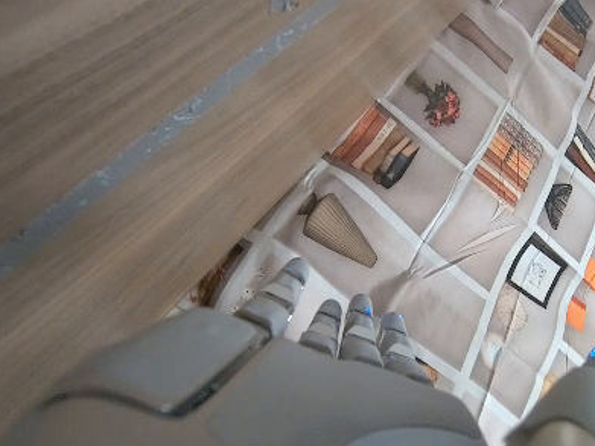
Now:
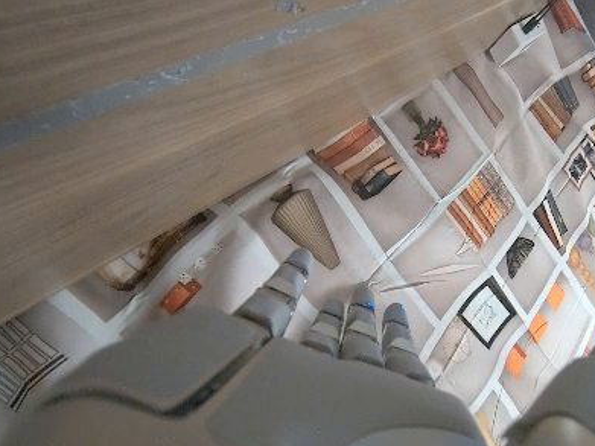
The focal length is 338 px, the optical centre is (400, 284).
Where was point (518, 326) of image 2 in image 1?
[571, 277]
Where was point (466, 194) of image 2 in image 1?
[490, 153]
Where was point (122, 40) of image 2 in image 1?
[131, 93]
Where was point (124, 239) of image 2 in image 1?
[175, 288]
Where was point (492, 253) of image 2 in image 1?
[529, 208]
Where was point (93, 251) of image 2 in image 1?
[150, 308]
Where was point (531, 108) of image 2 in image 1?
[541, 42]
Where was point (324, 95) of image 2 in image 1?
[330, 91]
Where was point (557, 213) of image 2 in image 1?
[591, 148]
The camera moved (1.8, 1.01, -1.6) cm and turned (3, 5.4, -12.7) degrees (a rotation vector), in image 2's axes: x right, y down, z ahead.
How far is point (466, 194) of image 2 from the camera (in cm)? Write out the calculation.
Match in image 1: (490, 153)
Lens distortion: small, but non-square pixels can throw off triangulation
Depth ≈ 69.8 cm
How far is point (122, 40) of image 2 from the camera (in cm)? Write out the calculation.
Match in image 1: (131, 93)
Lens distortion: small, but non-square pixels can throw off triangulation
Depth ≈ 17.8 cm
